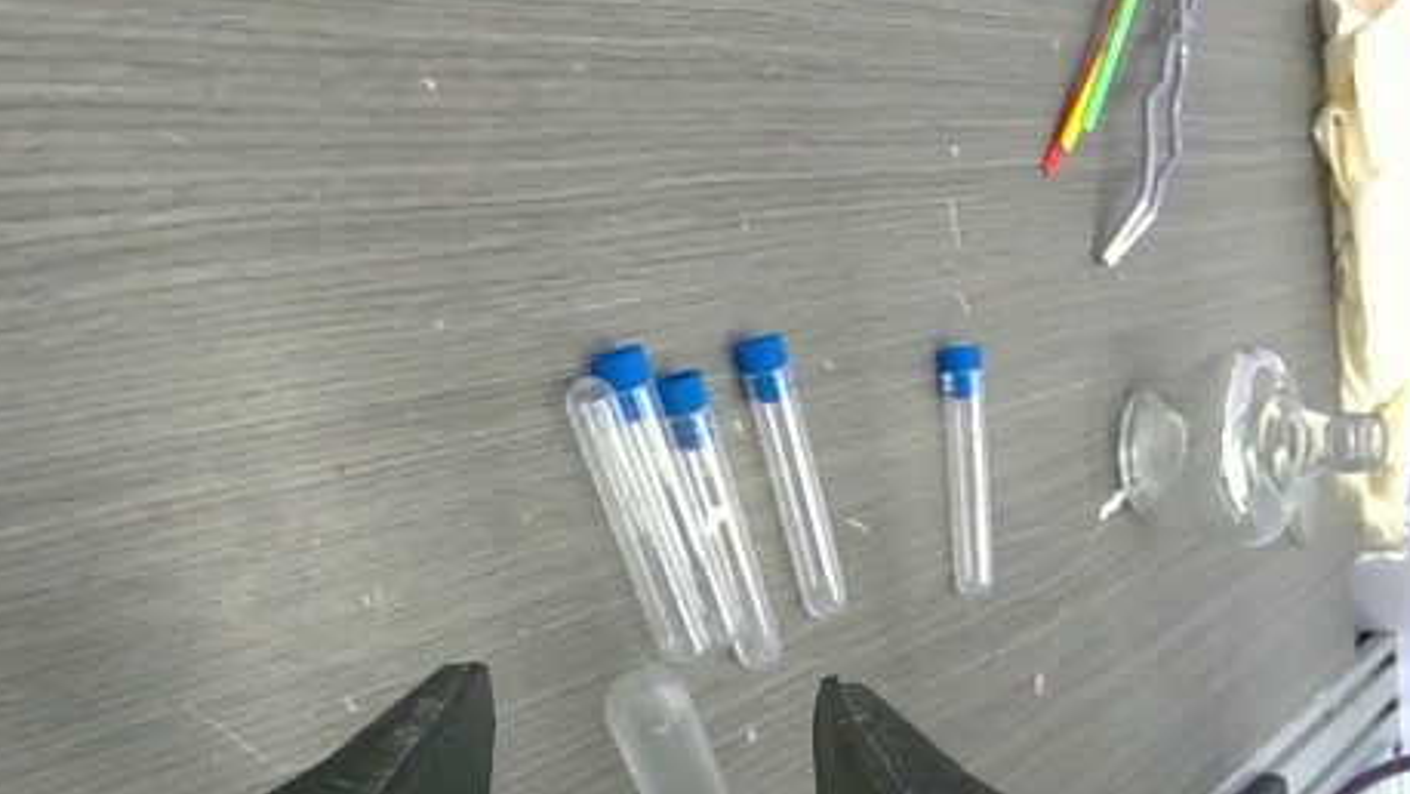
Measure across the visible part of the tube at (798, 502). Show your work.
Real size ≈ 8.7 cm
Edge pixels: (757, 336), (827, 617)
Apparent size = √((827 − 757)² + (617 − 336)²) = 290 px
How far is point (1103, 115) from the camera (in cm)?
47.7
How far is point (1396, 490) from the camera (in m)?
0.634
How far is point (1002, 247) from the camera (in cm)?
42.8
